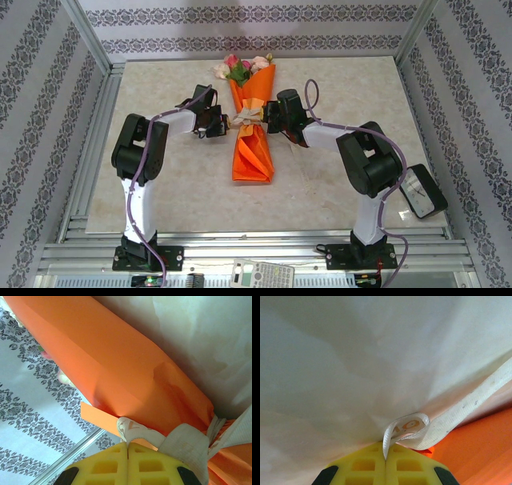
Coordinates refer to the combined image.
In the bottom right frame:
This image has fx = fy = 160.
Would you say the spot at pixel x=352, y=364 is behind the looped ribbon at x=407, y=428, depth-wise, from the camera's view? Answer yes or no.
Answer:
No.
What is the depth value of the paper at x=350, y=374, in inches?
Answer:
1.5 in.
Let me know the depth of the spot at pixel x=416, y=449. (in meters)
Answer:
0.101 m.
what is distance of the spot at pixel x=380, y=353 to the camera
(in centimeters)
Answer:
3.7 cm.
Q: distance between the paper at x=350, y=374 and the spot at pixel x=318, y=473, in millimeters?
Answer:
80 mm.
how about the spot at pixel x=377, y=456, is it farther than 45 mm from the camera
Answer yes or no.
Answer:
Yes.
